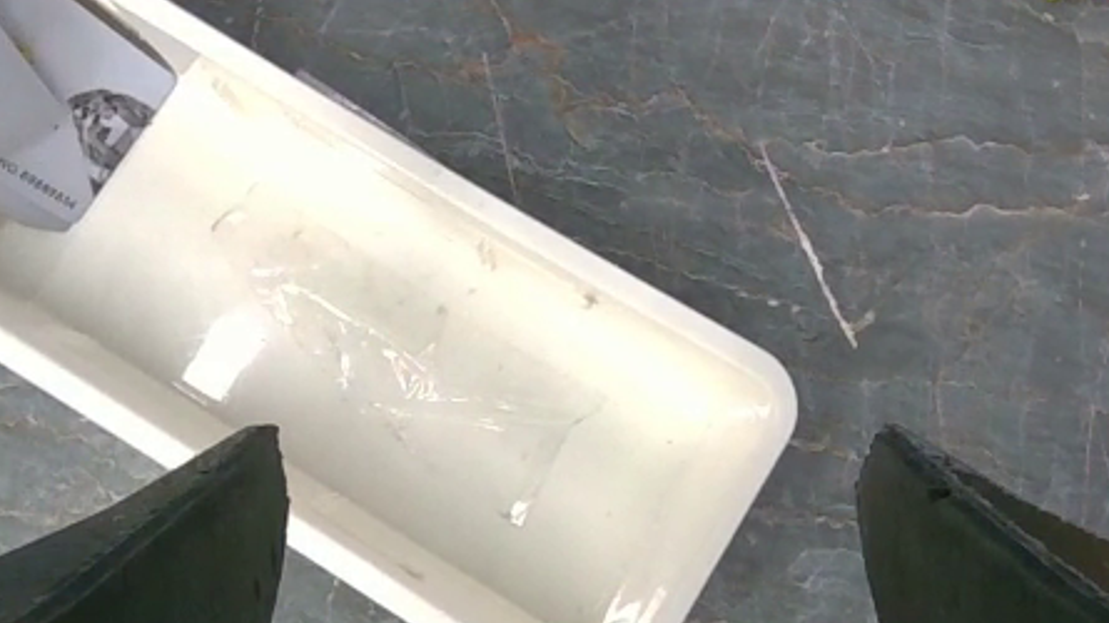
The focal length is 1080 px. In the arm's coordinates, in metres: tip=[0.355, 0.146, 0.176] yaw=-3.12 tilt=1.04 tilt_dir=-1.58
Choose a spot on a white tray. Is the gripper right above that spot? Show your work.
White tray: at (532, 422)
Going straight down, the gripper lands at: (555, 470)
Offset right in the picture ≈ -0.007 m
Offset up in the picture ≈ 0.014 m
Picture right, in the arm's axes = (cos(yaw), sin(yaw)) = (cos(-3.12), sin(-3.12)) = (-1.000, -0.022)
Picture up, in the arm's axes = (-sin(yaw), cos(yaw)) = (0.022, -1.000)
Move = offset right × picture right + offset up × picture up = -0.007 × (-1.000, -0.022) + 0.014 × (0.022, -1.000) = (0.007, -0.014) m
New position = tip + move = (0.355, 0.146) + (0.007, -0.014) = (0.362, 0.132) m
Length of the move = √(0.007² + (-0.014)²) = 0.016 m
Lined up (within 0.02 m)? 0.016 < 0.02, so yes
